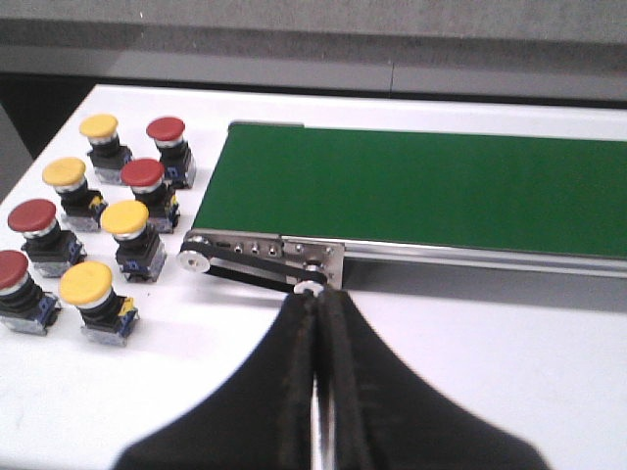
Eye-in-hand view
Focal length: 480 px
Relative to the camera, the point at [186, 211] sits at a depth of 51 centimeters.
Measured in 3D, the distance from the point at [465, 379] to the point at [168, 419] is 23 centimeters.
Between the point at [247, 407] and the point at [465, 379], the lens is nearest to the point at [247, 407].
